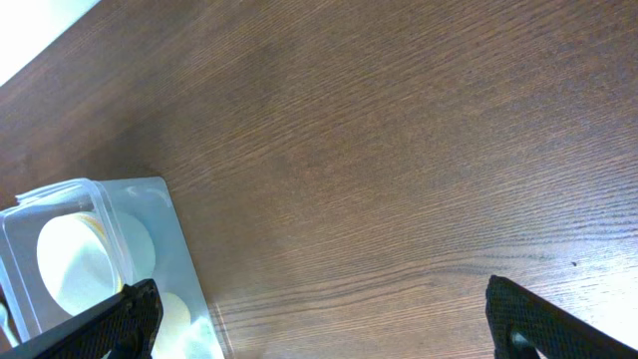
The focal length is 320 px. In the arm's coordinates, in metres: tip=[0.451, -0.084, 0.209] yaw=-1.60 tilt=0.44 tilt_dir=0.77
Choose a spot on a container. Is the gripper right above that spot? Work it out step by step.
Container: pixel (107, 200)
Spot straight below the gripper: (392, 188)
Error right in the image ≈ -0.251 m
Error up in the image ≈ -0.014 m
Image right, in the arm's axes = (cos(yaw), sin(yaw)) = (cos(-1.60), sin(-1.60)) = (-0.029, -1.000)
Image up, in the arm's axes = (-sin(yaw), cos(yaw)) = (1.000, -0.029)
Move = error right * image right + error up * image up = -0.251 * (-0.029, -1.000) + (-0.014) * (1.000, -0.029) = (-0.007, 0.251) m
New position = tip + move = (0.451, -0.084) + (-0.007, 0.251) = (0.444, 0.167) m
Length of the move = sqrt((-0.007)^2 + 0.251^2) = 0.251 m
Lined up (within 0.02 m)? 0.251 >= 0.02, so no
